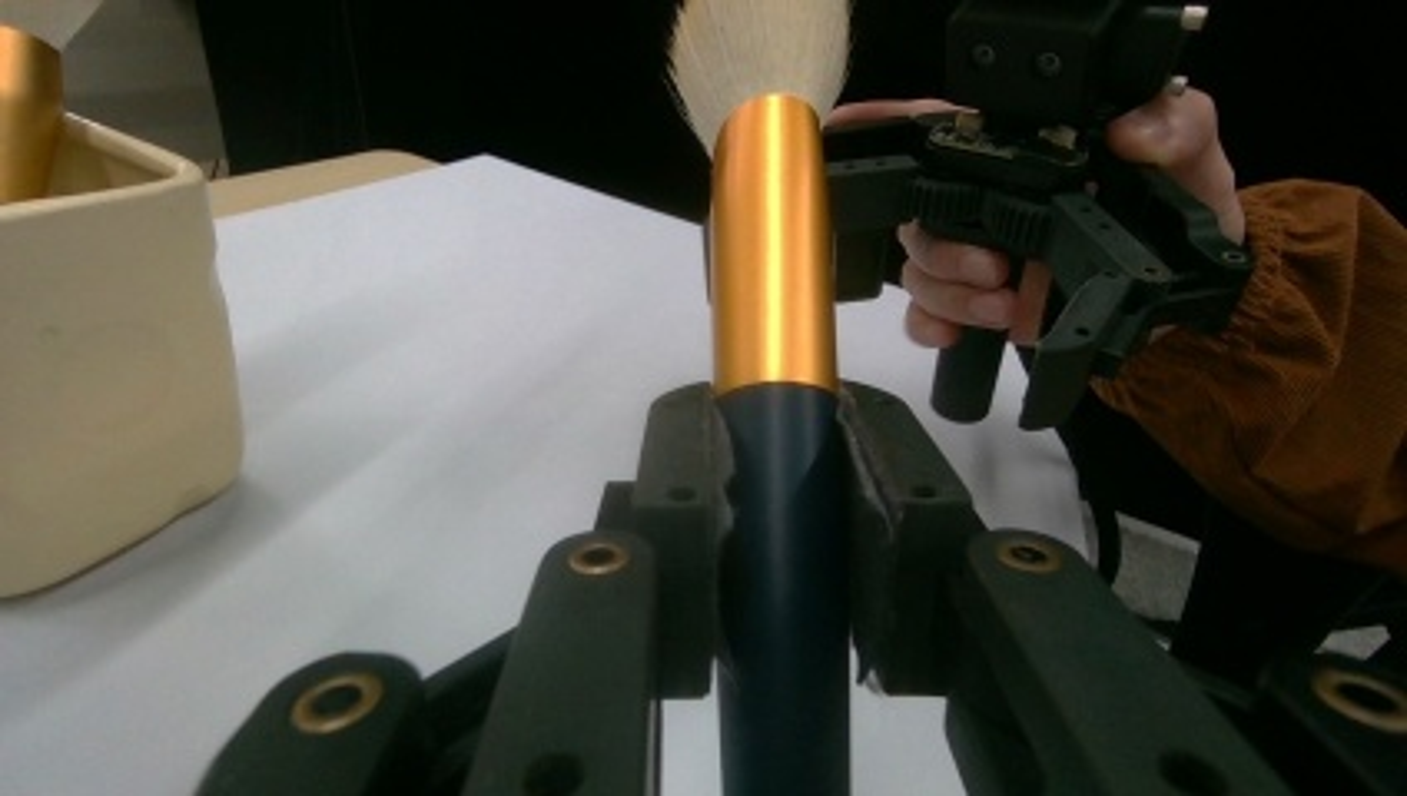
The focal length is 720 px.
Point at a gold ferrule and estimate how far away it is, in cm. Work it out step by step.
Pixel: (768, 223)
Edge pixels: (712, 245), (832, 240)
Size in pixels = √((832 - 712)² + (245 - 240)²) = 120 px
Physical size ≈ 1.5 cm
Depth = focal length × physical size / size in pixels = 720 × 1.5 / 120 = 9.0 cm
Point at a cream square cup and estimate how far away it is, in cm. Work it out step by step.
Pixel: (121, 386)
Edge pixels: (121, 134), (121, 548)
Size in pixels = 548 - 134 = 414 px
Physical size ≈ 11.8 cm
Depth = focal length × physical size / size in pixels = 720 × 11.8 / 414 = 20.5 cm
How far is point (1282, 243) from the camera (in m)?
0.273
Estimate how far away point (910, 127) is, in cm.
24.1
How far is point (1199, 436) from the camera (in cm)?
30.3
